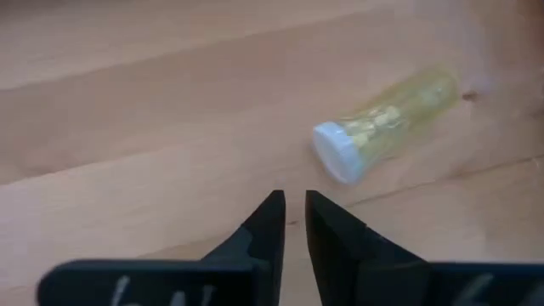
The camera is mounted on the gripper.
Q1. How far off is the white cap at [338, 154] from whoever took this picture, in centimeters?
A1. ~12.0 centimeters

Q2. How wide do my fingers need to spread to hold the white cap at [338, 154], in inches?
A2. ~0.6 inches

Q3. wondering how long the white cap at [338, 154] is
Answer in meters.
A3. ~0.030 meters

